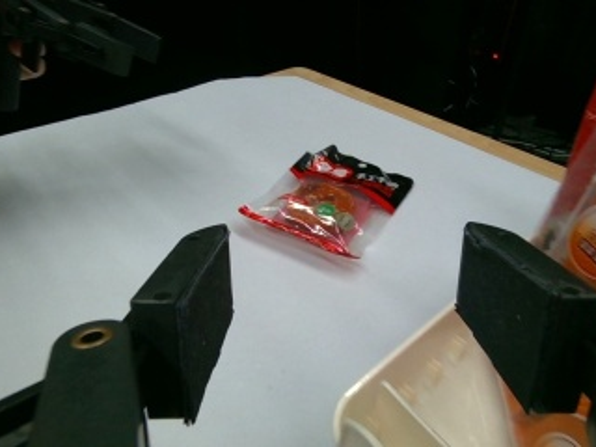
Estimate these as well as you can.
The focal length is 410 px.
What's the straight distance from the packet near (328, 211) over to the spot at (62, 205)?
Around 25.9 cm.
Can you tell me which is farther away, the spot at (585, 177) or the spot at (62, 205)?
The spot at (62, 205).
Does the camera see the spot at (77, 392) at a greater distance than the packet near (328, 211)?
No.
